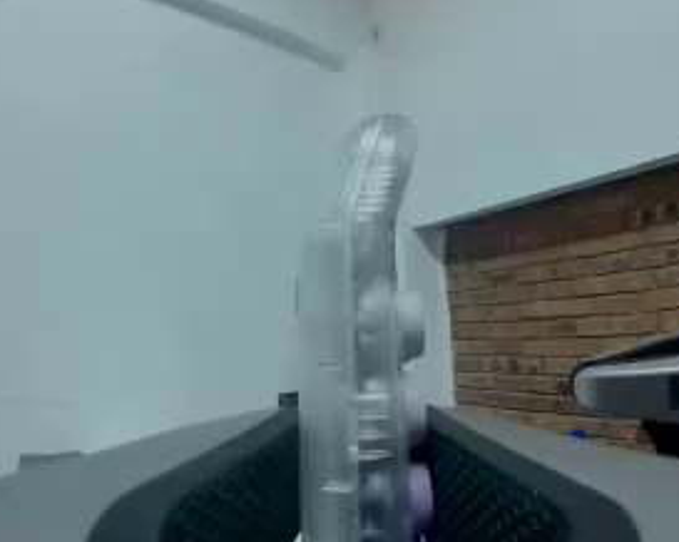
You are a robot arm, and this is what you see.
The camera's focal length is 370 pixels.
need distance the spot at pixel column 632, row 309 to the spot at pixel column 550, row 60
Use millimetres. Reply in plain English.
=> The real-world distance between the spot at pixel column 632, row 309 and the spot at pixel column 550, row 60 is approximately 837 mm.
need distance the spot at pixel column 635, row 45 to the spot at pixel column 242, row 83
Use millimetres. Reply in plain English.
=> The real-world distance between the spot at pixel column 635, row 45 and the spot at pixel column 242, row 83 is approximately 1297 mm.
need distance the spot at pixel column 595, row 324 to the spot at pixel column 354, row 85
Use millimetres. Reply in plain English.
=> The real-world distance between the spot at pixel column 595, row 324 and the spot at pixel column 354, row 85 is approximately 1299 mm.
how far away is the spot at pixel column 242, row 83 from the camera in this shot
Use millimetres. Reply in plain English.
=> Measured from the camera, the spot at pixel column 242, row 83 is 1221 mm away.
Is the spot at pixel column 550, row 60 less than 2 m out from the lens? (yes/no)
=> Yes
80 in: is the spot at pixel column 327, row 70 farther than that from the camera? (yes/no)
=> No
